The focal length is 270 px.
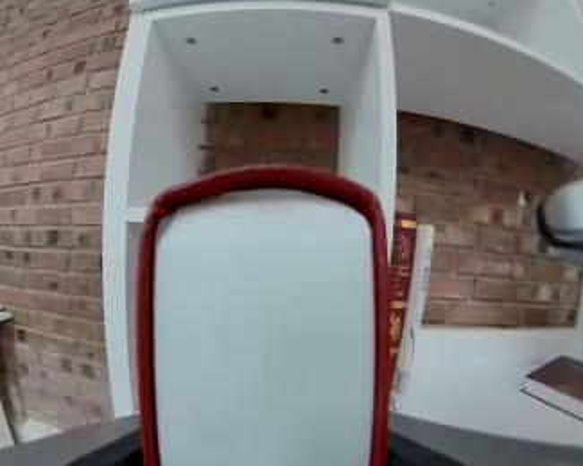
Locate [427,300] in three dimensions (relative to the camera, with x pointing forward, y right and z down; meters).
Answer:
(0.562, 0.305, 0.141)

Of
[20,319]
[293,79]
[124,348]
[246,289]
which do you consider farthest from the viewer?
[20,319]

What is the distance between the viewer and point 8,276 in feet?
1.767

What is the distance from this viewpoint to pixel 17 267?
1.774 feet

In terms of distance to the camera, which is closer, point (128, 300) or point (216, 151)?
point (128, 300)

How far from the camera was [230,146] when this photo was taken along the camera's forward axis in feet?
1.837

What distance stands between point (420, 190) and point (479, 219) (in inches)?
6.49

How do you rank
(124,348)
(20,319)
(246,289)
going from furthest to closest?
(20,319) > (124,348) > (246,289)

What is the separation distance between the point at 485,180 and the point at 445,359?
1.356 feet

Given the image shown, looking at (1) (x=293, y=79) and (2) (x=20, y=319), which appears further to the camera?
(2) (x=20, y=319)

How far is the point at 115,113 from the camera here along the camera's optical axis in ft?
0.833

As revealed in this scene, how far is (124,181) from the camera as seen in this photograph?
0.830 ft

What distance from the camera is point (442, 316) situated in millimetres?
563

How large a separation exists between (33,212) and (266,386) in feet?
2.778

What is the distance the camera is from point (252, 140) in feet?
1.843

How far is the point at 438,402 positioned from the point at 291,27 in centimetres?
57.8

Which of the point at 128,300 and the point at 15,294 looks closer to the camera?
the point at 128,300

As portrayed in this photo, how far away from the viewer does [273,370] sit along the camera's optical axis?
5.7cm

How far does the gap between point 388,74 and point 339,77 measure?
15.6cm

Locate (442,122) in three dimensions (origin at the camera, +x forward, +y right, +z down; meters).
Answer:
(0.576, 0.341, -0.255)

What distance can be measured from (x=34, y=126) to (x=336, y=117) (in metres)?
0.796

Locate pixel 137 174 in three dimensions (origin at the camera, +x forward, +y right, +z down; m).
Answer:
(0.272, -0.168, -0.069)

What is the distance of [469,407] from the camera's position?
0.351 m
